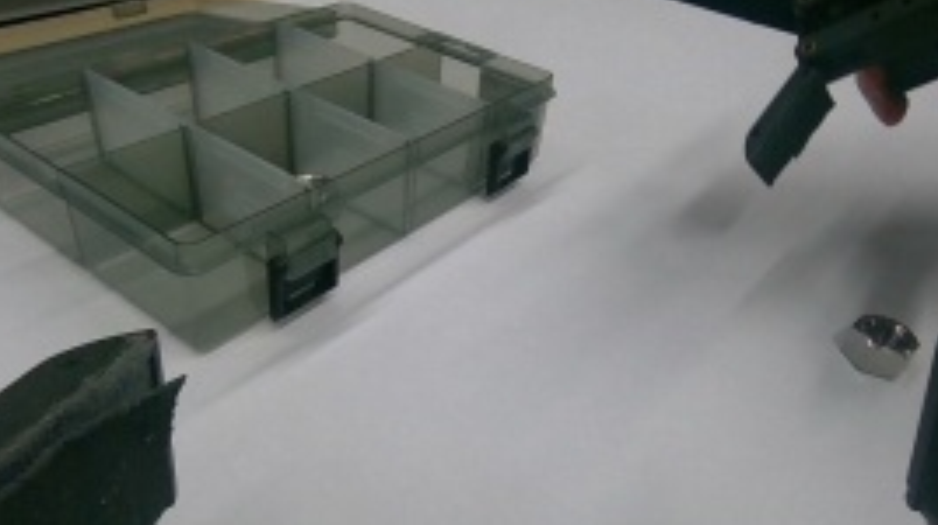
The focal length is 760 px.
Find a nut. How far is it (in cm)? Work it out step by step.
Location: (873, 348)
Endpoints: (855, 321), (902, 368)
Apparent size = √((902 - 855)² + (368 - 321)²) = 66 px
Real size ≈ 2.2 cm
Distance = focal length × real size / apparent size = 760 × 2.2 / 66 = 25.3 cm
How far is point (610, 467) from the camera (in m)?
0.221
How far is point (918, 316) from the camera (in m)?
0.297
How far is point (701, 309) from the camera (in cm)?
28.5
